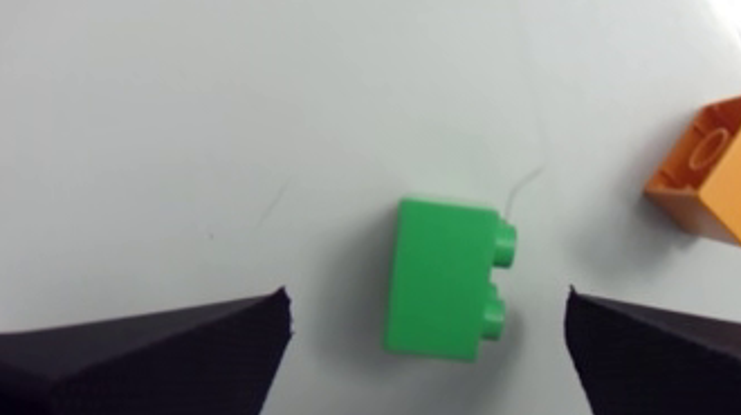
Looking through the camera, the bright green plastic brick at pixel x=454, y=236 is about ninety-eight millimetres away.
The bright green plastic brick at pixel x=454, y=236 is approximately twenty millimetres in width.
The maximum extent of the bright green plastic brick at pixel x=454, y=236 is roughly thirty-one millimetres.
